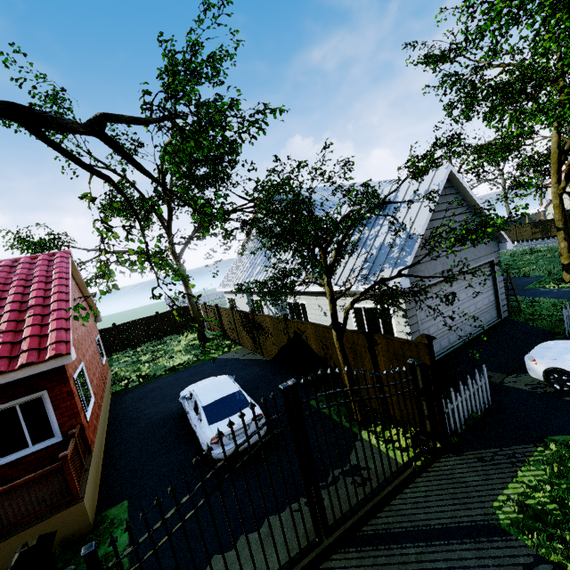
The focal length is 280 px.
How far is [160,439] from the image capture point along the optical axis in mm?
9148

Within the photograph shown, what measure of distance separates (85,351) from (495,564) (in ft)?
41.5

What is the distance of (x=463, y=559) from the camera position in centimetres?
429

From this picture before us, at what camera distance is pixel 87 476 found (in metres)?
6.89

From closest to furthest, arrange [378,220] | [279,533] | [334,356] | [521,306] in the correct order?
[279,533] → [334,356] → [378,220] → [521,306]

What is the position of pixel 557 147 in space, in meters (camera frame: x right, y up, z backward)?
(13.99, 7.05, -14.61)

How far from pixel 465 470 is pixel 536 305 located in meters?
11.4

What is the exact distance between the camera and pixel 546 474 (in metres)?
5.34

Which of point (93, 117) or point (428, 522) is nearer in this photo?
point (93, 117)

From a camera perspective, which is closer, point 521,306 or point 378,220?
point 378,220

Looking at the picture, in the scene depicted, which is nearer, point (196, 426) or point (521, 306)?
point (196, 426)

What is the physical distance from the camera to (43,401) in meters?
7.37

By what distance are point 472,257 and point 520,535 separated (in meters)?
8.49

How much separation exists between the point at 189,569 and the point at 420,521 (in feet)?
13.5

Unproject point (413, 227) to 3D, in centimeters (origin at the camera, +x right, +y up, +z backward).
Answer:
(408, 182, -903)

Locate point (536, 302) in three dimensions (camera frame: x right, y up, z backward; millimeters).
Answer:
(12270, -847, -13898)

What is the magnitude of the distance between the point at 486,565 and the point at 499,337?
798 centimetres

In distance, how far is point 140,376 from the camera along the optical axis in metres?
16.1

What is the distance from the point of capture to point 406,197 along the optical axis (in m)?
10.3

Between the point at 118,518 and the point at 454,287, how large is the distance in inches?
461

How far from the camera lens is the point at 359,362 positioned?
8305 millimetres

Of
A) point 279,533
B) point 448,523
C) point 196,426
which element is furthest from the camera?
point 196,426

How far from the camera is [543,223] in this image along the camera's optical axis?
119ft
